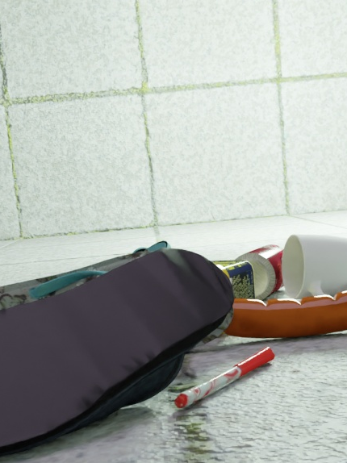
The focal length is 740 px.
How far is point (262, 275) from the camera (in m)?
0.959
